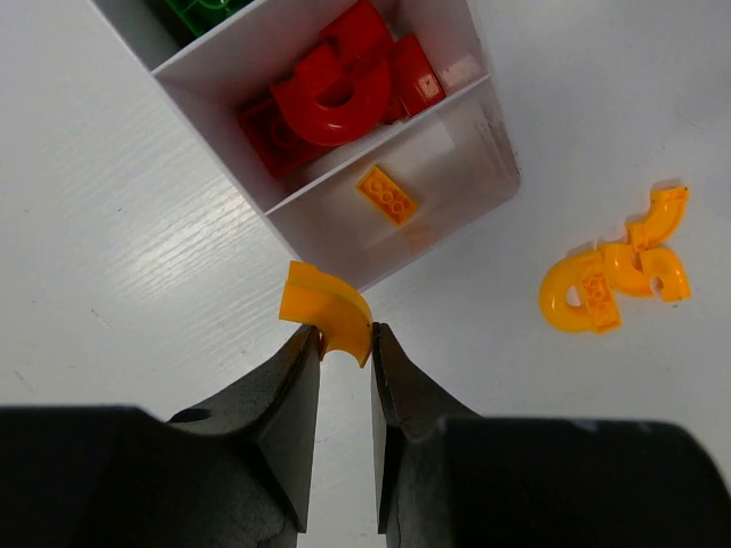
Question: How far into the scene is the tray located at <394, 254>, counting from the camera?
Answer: approximately 20.8 centimeters

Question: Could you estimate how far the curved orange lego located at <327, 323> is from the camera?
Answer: approximately 13.8 centimeters

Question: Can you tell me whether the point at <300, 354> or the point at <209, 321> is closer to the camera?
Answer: the point at <300, 354>

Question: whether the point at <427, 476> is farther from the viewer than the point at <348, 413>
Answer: nope

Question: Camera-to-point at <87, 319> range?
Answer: approximately 26.1 centimeters

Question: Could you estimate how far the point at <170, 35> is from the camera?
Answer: approximately 16.8 centimeters

